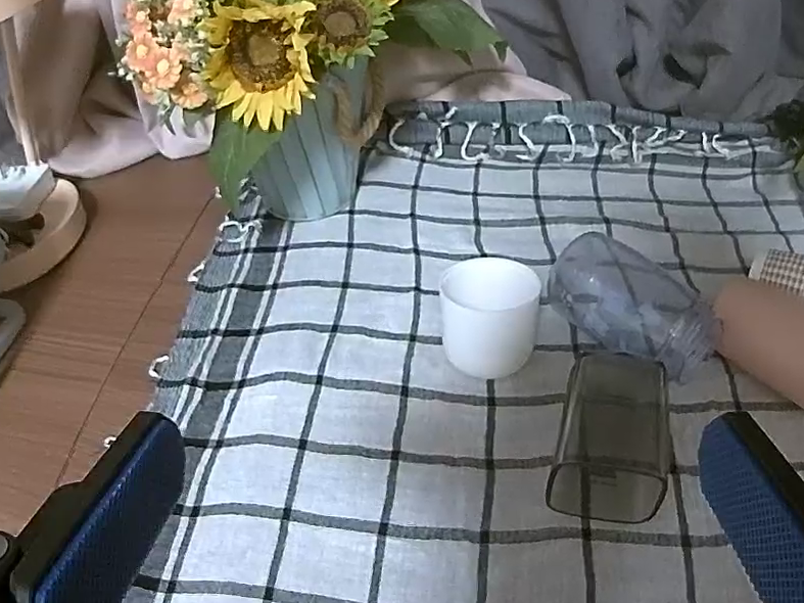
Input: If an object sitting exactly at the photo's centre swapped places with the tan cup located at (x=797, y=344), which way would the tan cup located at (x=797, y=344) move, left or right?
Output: left
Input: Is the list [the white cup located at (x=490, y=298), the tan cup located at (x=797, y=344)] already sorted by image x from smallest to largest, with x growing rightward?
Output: yes
